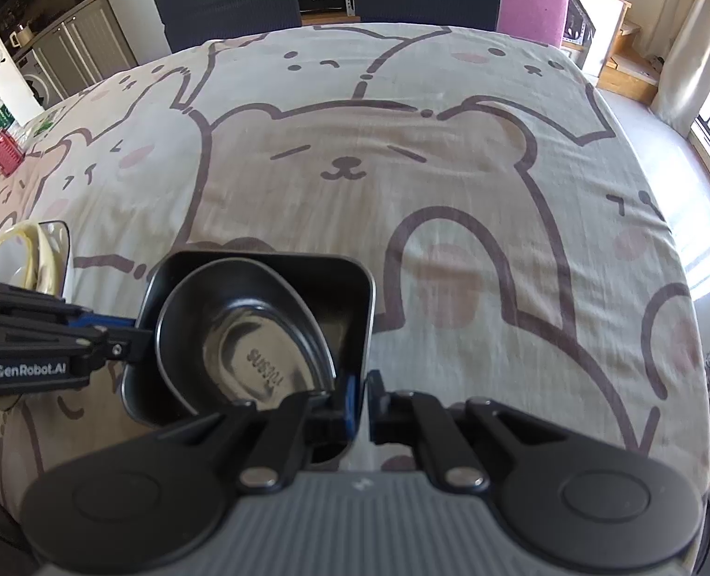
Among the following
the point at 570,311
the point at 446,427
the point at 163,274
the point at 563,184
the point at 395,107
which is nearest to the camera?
the point at 446,427

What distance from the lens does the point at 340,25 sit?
41.3 centimetres

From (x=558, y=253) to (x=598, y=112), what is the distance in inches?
9.70

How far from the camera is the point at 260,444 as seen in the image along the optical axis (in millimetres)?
67

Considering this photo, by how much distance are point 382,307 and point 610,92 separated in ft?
8.13

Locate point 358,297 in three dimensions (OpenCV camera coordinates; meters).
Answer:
(0.002, 0.005, 0.180)

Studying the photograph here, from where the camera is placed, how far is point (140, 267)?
0.25m

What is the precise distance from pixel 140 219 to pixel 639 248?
0.45 m

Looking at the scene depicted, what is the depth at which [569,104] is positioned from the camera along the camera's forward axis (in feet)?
1.00

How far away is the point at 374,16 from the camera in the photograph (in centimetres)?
73.0

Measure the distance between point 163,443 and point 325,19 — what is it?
2140 mm

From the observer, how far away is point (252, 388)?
0.18 m

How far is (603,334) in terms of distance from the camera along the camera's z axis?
19.5cm

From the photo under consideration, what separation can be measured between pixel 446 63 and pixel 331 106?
0.535ft

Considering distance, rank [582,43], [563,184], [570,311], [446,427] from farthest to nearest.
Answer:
1. [582,43]
2. [563,184]
3. [570,311]
4. [446,427]

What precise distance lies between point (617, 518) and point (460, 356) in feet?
0.55

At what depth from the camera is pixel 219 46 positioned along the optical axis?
419mm

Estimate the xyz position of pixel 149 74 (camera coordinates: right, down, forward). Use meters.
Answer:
(-0.347, -0.363, 0.425)

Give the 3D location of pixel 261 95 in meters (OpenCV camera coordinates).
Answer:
(-0.106, -0.219, 0.339)

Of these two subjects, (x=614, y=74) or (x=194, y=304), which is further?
(x=614, y=74)

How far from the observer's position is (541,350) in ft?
0.65

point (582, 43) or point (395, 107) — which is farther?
point (582, 43)
